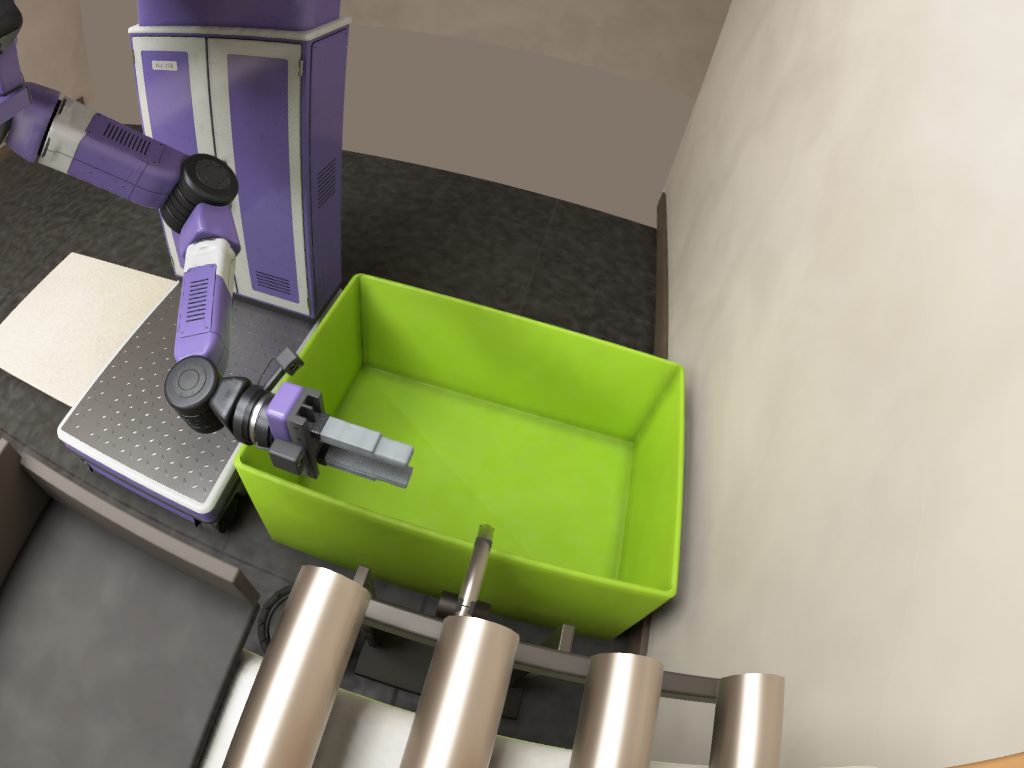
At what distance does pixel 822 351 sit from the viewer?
0.715 meters

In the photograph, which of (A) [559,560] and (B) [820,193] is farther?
(A) [559,560]

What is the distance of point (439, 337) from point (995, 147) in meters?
1.235

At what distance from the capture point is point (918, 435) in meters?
0.455

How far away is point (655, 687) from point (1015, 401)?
40.7cm

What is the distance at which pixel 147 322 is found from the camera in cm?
122.5

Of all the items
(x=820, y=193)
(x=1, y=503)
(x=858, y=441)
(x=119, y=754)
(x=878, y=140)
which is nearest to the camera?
(x=119, y=754)

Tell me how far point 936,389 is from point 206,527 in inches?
53.99

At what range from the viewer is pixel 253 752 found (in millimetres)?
189

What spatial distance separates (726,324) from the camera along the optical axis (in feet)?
3.887

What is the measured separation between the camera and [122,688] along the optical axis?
226 millimetres

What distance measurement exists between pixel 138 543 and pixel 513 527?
3.483 feet

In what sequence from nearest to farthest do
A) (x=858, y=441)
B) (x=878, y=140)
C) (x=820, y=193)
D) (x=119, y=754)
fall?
(x=119, y=754), (x=858, y=441), (x=878, y=140), (x=820, y=193)

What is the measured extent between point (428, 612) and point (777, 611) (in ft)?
2.500

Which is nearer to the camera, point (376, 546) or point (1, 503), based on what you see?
point (1, 503)

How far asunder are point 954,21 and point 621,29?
14.209 feet

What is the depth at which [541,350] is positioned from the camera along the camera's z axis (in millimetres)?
1315

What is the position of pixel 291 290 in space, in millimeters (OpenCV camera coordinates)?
(-559, -237, 1251)

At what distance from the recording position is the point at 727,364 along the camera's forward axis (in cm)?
111.5

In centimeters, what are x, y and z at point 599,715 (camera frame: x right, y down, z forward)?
(4.6, 17.4, 23.8)

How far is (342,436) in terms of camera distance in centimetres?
52.6

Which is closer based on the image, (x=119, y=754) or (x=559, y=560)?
(x=119, y=754)

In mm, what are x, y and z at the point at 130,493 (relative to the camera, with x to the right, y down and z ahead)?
(-996, 286, 1116)
